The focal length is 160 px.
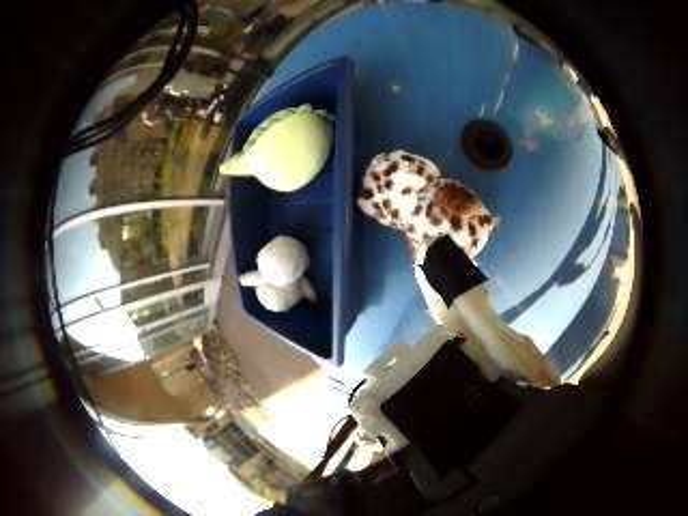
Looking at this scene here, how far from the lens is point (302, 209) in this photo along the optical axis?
287mm

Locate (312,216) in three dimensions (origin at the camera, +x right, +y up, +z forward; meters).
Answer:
(-0.053, 0.065, 0.279)

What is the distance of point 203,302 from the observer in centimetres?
240.3

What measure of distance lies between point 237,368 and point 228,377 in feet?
3.46

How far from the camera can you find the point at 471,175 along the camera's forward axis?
15.9cm

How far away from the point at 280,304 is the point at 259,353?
2.74 metres

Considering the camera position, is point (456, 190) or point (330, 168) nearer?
point (456, 190)

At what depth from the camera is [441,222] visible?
0.12 meters

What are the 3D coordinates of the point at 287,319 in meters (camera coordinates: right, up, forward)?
(-0.103, -0.121, 0.280)

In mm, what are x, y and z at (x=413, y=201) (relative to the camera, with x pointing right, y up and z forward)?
(63, 47, 137)

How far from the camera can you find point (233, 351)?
3.00 meters

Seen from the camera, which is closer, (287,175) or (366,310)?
(287,175)

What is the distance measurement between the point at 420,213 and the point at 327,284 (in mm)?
204

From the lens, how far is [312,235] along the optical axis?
0.29 metres

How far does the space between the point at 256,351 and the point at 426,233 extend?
299.8 cm

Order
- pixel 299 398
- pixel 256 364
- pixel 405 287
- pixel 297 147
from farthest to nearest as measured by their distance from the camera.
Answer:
pixel 256 364 → pixel 299 398 → pixel 405 287 → pixel 297 147

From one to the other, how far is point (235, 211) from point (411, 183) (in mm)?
285

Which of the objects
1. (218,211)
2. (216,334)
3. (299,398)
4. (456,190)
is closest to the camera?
(456,190)

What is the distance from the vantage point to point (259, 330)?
197.0cm

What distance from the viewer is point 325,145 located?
0.20m

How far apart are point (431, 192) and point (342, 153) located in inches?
3.43

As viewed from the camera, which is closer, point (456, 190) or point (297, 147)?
point (456, 190)

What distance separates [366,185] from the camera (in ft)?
0.52
